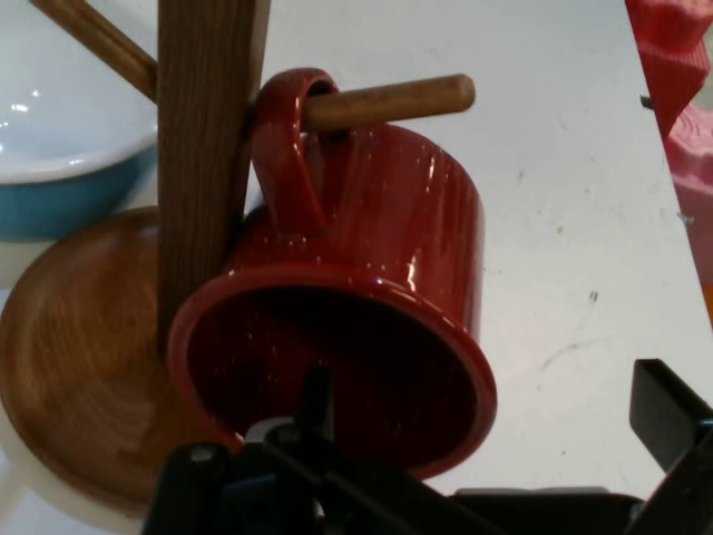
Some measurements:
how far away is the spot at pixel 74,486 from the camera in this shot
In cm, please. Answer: roughly 25.3 centimetres
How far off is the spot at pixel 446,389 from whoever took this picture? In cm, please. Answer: roughly 22.1 centimetres
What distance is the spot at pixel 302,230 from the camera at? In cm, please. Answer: roughly 19.3 centimetres
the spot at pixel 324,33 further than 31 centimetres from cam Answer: yes
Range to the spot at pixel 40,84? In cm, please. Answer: roughly 36.7 centimetres
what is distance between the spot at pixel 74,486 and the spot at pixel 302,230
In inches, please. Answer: roughly 5.6 inches
